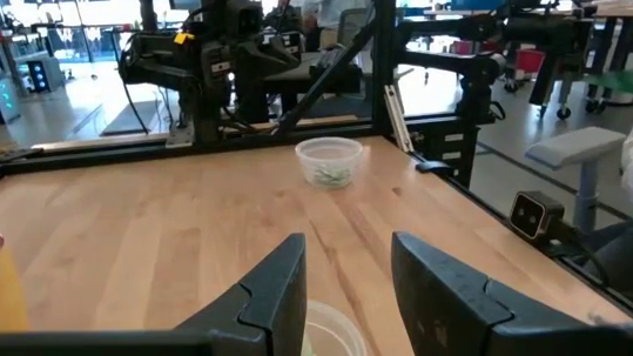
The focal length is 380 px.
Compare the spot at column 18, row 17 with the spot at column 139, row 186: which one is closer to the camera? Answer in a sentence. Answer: I'd say the spot at column 139, row 186.
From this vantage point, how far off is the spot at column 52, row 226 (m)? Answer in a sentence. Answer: I'd estimate 0.5 metres.
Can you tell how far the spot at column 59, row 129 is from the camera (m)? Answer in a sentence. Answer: The camera is 3.7 metres from the spot at column 59, row 129.
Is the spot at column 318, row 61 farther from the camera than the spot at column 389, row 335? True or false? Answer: True
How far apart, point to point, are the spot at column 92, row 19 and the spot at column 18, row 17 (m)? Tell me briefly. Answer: Close to 0.7 metres.
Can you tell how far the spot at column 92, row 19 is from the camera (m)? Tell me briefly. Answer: 4.2 metres from the camera.
